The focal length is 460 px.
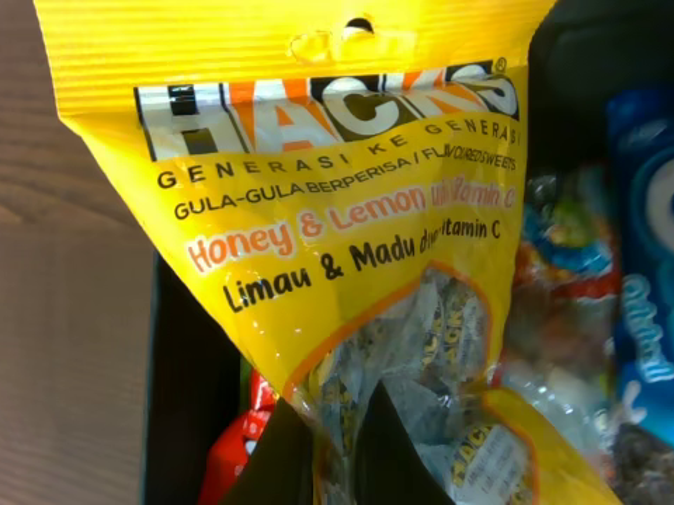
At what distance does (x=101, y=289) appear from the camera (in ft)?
0.81

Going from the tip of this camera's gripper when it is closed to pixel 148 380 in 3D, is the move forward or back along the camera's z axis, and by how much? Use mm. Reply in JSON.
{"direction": "forward", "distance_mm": 51}

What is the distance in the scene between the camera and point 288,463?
0.06m

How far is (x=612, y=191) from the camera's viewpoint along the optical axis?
0.514 feet

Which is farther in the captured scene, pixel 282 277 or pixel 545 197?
pixel 545 197

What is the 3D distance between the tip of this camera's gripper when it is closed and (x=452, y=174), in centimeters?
5.8

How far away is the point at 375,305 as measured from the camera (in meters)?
0.08

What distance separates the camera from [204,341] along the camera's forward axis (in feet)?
0.57

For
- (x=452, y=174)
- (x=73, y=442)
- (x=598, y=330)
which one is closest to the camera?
(x=452, y=174)

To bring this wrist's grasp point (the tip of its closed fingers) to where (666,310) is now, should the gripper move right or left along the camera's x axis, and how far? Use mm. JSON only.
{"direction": "right", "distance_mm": 98}

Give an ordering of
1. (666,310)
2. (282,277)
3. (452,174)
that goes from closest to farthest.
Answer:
(282,277) → (452,174) → (666,310)

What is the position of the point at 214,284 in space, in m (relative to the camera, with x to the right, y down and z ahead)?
(-0.021, 0.005, 0.079)

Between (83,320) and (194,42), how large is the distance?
211 millimetres

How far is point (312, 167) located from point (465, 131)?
38 millimetres

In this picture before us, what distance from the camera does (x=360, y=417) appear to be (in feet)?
0.25

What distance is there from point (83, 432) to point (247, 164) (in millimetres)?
231

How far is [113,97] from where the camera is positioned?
0.09m

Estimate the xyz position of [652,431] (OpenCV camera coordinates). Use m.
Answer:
(0.092, 0.053, 0.135)

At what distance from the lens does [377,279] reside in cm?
8.4

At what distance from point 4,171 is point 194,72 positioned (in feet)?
0.81

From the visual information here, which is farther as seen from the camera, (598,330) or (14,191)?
(14,191)

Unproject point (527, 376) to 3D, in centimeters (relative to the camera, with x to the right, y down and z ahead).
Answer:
(6.9, 4.5, 16.6)

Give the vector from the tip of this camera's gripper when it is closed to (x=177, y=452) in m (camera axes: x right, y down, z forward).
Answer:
(-0.054, 0.036, 0.064)

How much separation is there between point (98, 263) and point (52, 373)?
0.230 feet

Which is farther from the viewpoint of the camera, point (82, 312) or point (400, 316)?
point (82, 312)

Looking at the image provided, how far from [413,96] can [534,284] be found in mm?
99

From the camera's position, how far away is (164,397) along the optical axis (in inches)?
5.96
